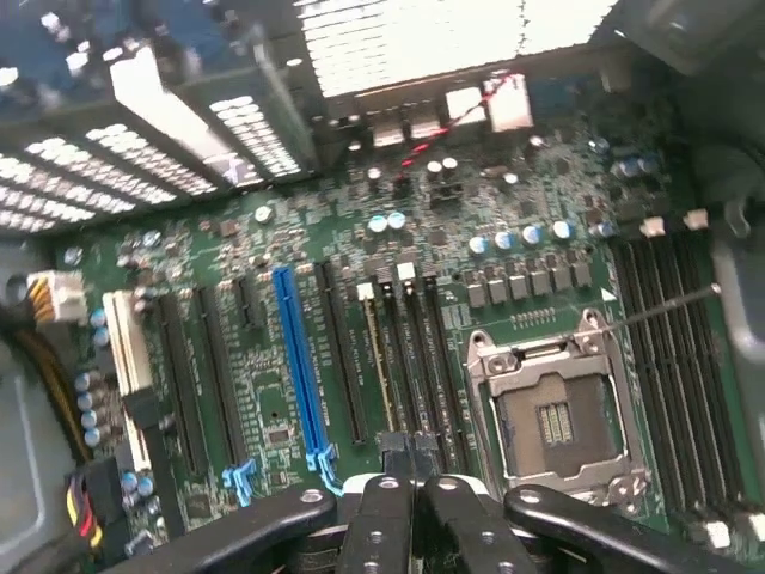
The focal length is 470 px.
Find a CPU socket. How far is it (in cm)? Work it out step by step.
Pixel: (557, 413)
Edge pixels: (477, 436), (632, 406)
Apparent size = √((632 − 477)² + (436 − 406)²) = 158 px
True size ≈ 7.7 cm
Depth = focal length × true size / apparent size = 470 × 7.7 / 158 = 22.9 cm
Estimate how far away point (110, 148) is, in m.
0.157
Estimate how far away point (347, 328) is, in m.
0.234
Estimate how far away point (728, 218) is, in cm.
21.4
